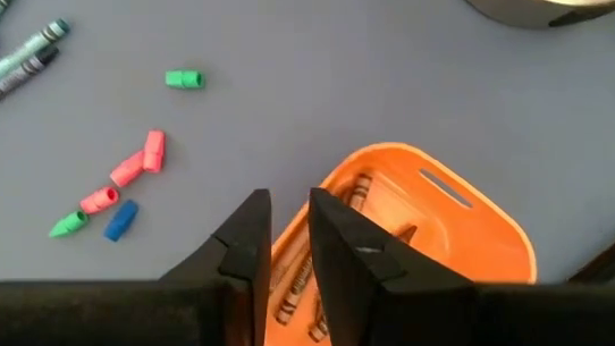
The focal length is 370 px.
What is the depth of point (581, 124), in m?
0.225
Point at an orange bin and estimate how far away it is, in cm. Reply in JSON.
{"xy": [422, 202], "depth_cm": 21.7}
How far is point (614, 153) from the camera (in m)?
0.224
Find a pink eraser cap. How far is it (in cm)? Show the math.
Pixel: (129, 168)
Opposite edges: (115, 181), (143, 157)
Span in the image = √((143 - 115)² + (181 - 157)²) = 37 px
True span ≈ 2.2 cm
Depth = focal length × true span / span in the image = 370 × 2.2 / 37 = 22.0 cm
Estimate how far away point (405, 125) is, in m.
0.228
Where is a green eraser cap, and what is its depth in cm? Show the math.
Pixel: (74, 220)
Opposite edges: (50, 235), (85, 214)
Span in the image = √((85 - 50)² + (235 - 214)²) = 41 px
True span ≈ 2.4 cm
Depth = focal length × true span / span in the image = 370 × 2.4 / 41 = 21.7 cm
